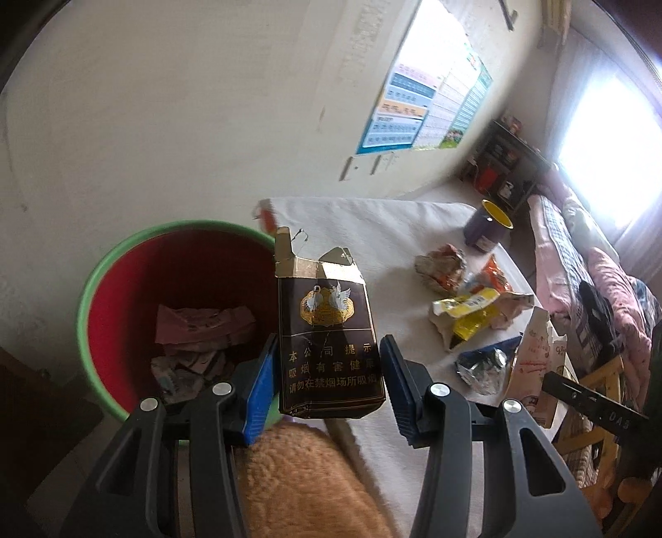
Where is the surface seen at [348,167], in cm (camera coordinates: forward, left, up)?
(72.5, -5.1, 33.9)

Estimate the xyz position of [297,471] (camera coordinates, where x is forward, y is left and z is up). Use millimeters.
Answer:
(153, 26, -147)

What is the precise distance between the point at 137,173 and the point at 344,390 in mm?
402

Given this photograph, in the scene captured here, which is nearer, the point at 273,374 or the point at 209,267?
the point at 273,374

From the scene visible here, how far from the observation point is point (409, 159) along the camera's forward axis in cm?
101.0

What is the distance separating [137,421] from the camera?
0.166ft

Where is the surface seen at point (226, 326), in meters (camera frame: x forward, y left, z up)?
(0.335, 0.148, -0.067)

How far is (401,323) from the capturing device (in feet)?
0.962

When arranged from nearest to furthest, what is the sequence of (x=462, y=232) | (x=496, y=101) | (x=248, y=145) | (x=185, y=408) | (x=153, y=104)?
(x=185, y=408)
(x=153, y=104)
(x=248, y=145)
(x=462, y=232)
(x=496, y=101)

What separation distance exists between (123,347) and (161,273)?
0.107 m

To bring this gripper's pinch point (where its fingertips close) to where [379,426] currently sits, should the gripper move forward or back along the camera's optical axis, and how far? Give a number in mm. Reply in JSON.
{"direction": "forward", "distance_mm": 77}

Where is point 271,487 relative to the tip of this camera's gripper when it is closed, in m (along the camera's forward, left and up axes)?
(0.003, 0.043, -0.116)

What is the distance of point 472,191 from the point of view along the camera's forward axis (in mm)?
2025

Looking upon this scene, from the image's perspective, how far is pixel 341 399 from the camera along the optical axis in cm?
10.1

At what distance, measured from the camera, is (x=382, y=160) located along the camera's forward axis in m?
0.844

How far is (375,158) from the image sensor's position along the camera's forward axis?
799mm

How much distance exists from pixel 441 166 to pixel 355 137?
1127mm

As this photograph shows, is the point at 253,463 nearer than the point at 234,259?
Yes

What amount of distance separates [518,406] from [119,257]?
32.3 cm

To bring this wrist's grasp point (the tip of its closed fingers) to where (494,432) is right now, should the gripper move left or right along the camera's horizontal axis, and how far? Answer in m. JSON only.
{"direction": "right", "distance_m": 0.053}

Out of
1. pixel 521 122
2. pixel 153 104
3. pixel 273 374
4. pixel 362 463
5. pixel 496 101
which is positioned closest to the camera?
pixel 273 374

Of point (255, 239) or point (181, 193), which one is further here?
point (181, 193)

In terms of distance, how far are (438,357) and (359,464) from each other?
0.159 meters

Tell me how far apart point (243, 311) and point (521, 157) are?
277.6 centimetres

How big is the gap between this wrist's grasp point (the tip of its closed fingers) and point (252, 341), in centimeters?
25.9

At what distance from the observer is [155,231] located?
23.2 cm

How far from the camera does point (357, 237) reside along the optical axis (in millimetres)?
365
